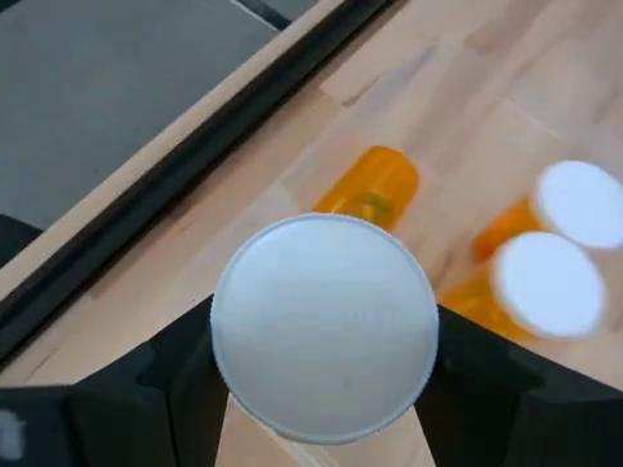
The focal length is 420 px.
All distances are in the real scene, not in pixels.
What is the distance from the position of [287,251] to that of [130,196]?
17.0 centimetres

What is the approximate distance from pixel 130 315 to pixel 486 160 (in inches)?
9.46

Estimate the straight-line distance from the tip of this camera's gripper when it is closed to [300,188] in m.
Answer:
0.154

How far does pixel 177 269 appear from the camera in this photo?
22.5cm

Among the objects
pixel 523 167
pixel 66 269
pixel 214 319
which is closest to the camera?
pixel 214 319

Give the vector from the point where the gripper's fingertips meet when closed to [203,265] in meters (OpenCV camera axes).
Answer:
(-0.062, -0.003, 0.118)

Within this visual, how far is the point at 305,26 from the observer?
0.966 feet

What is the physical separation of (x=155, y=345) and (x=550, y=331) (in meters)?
0.160

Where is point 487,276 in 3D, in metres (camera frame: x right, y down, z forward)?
(0.077, 0.019, 0.190)

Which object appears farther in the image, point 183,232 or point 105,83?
point 105,83

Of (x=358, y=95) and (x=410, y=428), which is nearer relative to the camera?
(x=410, y=428)

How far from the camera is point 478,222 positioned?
266mm

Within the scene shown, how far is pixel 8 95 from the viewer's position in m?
1.125

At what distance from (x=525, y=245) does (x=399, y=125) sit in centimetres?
13.3

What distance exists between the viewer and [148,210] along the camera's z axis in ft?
0.738

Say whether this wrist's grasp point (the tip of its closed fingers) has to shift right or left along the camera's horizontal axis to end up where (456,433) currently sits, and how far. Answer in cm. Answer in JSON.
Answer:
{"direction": "right", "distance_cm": 2.4}

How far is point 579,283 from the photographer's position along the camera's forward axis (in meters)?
0.182

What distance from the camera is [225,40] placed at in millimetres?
1300

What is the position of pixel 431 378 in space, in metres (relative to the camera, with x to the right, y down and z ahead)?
(0.023, 0.028, 0.084)

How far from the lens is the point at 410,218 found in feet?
0.853

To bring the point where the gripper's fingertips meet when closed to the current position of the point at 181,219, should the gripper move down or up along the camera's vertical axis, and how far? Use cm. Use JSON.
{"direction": "up", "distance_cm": 2.8}

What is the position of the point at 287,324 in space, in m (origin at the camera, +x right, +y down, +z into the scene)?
(-0.005, 0.017, 0.078)

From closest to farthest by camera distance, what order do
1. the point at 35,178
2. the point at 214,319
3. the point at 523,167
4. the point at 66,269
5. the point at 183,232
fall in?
the point at 214,319, the point at 66,269, the point at 183,232, the point at 523,167, the point at 35,178

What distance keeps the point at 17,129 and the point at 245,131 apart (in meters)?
1.150

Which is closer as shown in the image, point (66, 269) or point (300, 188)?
point (66, 269)

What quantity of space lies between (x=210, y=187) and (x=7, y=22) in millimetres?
1455

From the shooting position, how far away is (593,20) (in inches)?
14.35
